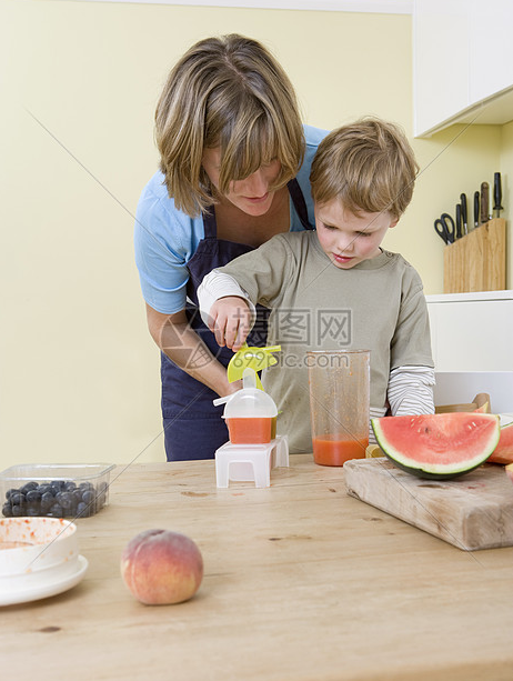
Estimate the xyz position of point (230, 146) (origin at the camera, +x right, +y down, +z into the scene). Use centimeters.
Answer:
(-4, -33, 116)

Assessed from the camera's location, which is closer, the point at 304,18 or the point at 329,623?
the point at 329,623

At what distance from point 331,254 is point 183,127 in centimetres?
43

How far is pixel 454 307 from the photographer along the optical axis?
2701 mm

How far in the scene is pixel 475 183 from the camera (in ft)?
10.2

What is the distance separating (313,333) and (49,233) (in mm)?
1748

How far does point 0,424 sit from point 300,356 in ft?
6.06

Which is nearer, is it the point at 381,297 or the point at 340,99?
the point at 381,297

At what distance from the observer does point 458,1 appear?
270cm

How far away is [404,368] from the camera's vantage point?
143 cm

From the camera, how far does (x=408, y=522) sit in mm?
800

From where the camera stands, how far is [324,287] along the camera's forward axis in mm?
1463

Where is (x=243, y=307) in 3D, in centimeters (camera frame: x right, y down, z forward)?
(-2, -6, 123)

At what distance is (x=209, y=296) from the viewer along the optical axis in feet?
4.23

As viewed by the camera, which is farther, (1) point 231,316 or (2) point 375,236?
(2) point 375,236

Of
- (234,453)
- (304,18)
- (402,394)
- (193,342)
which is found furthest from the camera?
(304,18)

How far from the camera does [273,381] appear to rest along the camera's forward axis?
147 centimetres

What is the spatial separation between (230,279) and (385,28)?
2.18 meters

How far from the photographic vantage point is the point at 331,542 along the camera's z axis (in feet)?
2.41

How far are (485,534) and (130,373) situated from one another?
2.32 metres

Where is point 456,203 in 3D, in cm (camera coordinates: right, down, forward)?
(90, -61, 309)

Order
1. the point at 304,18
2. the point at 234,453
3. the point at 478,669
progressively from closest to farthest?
1. the point at 478,669
2. the point at 234,453
3. the point at 304,18

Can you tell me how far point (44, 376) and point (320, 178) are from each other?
184 cm
